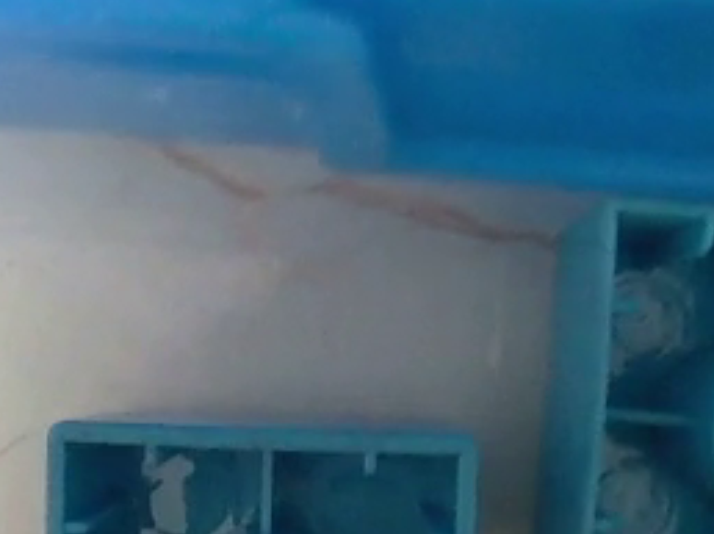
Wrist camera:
- nearer of the surface at column 374, row 1 and the surface at column 178, row 186: surface at column 374, row 1
- viewer distance to the surface at column 308, row 421 (millimeters): 102
- the surface at column 145, row 388 z-depth (millimeters): 102
- spatial distance the surface at column 374, row 1 to the surface at column 78, row 402 (millimeters): 61
- camera range gap the surface at column 78, row 402 over the surface at column 203, row 430 (millimeters): 22
- estimated depth of the surface at column 535, row 325 (millimeters): 103
